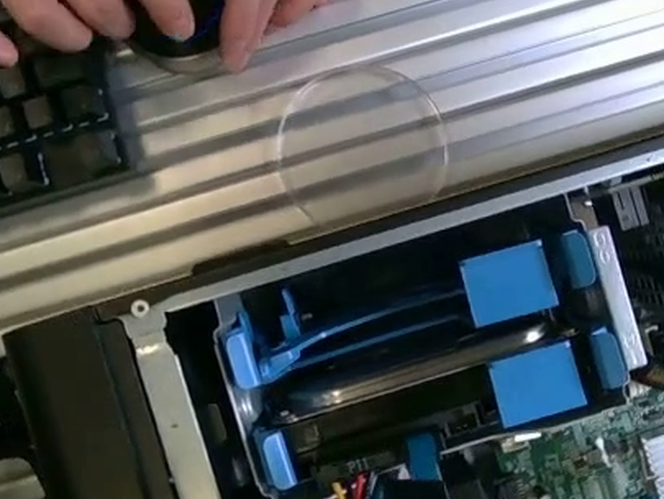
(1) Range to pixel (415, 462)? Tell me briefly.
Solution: 0.188 m, roughly.
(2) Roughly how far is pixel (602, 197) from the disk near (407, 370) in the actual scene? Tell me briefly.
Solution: Best guess: 0.089 m.
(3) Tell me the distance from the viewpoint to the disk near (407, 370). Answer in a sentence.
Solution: It's 0.204 m away.
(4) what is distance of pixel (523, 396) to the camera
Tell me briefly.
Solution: Estimated at 0.193 m.
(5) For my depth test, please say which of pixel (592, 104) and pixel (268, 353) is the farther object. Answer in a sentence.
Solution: The farther one is pixel (592, 104).
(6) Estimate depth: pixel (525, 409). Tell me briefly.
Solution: About 0.193 m.
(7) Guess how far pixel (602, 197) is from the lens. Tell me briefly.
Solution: Somewhere near 0.216 m.
